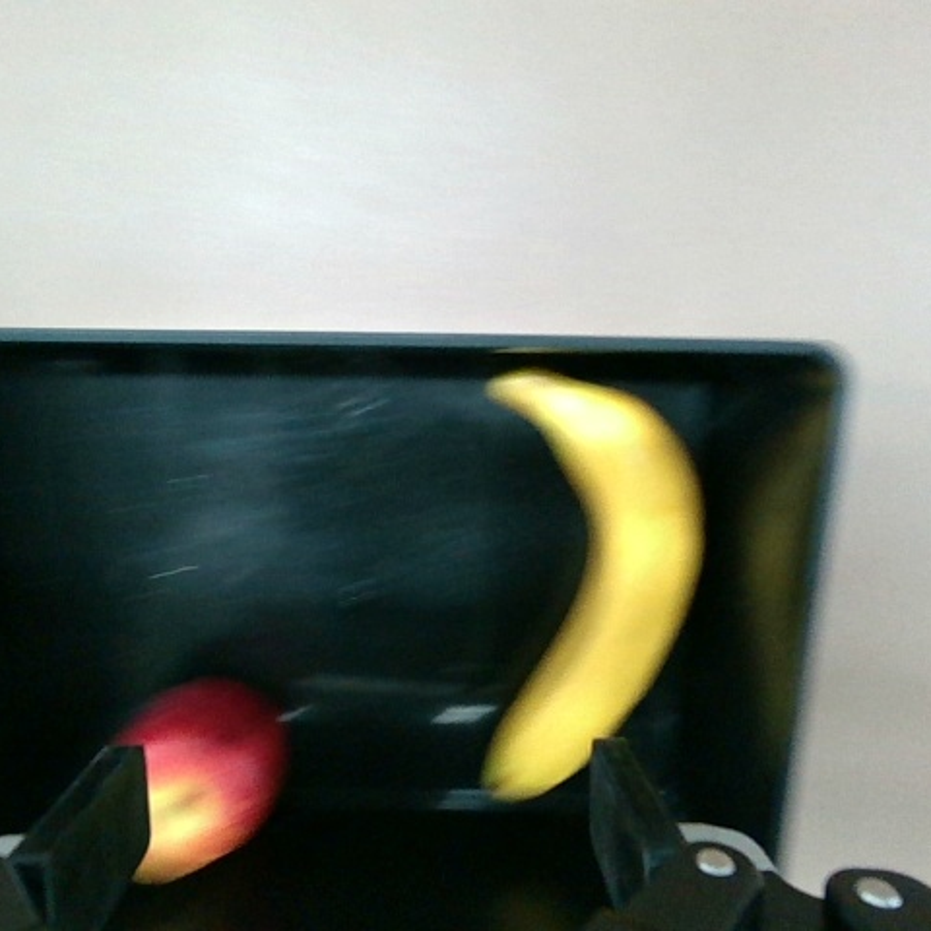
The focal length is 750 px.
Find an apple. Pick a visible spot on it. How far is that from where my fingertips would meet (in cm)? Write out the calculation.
Where the fingertips would meet: at (373, 758), depth ≈ 16.4 cm
Apple: at (202, 776), depth ≈ 30.2 cm
Forward = object depth − fingertip depth = 30.2 − 16.4 = 13.8 cm
Right of the fingertips ≈ -7.8 cm
Down from the fingertips ≈ 6.0 cm
Distance = √(forward² + right² + down²) = √(13.8² + (-7.8)² + 6.0²) = 16.9 cm
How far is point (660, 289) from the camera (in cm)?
31.3
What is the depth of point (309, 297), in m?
0.318
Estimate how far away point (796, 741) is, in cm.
26.6
